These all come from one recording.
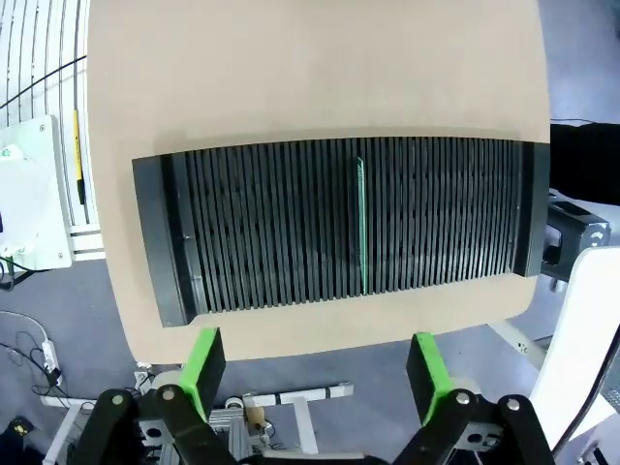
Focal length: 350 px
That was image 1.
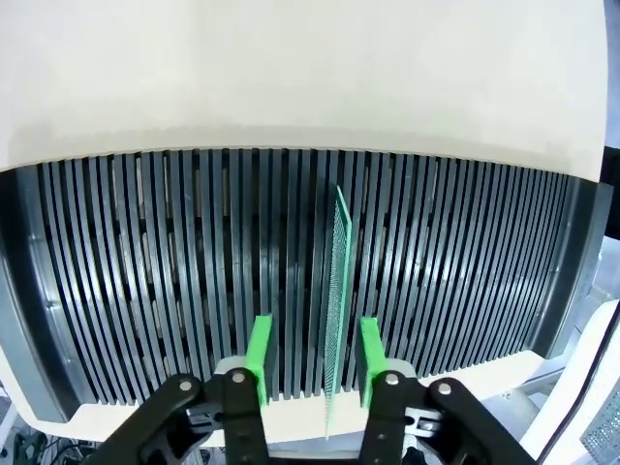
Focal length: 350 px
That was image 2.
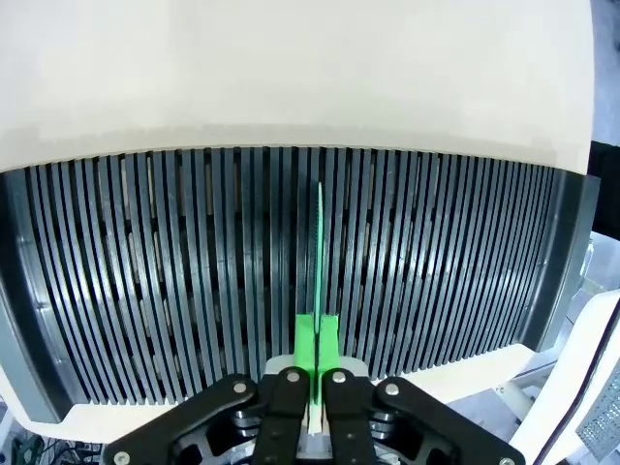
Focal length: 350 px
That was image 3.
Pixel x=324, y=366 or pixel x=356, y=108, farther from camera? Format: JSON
{"estimate": "pixel x=356, y=108"}
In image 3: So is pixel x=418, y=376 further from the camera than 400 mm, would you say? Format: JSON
{"estimate": false}
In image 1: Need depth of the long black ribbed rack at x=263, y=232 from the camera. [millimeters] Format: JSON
{"estimate_mm": 356}
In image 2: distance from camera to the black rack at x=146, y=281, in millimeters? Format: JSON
{"estimate_mm": 190}
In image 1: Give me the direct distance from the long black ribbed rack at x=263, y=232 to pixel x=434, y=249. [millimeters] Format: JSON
{"estimate_mm": 200}
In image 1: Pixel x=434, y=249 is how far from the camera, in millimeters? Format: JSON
{"estimate_mm": 392}
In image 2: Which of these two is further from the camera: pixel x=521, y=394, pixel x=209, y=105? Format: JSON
{"estimate": "pixel x=521, y=394"}
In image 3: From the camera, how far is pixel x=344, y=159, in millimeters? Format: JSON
{"estimate_mm": 196}
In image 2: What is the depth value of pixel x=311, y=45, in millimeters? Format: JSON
{"estimate_mm": 185}
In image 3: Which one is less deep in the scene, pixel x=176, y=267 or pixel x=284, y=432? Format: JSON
{"estimate": "pixel x=284, y=432"}
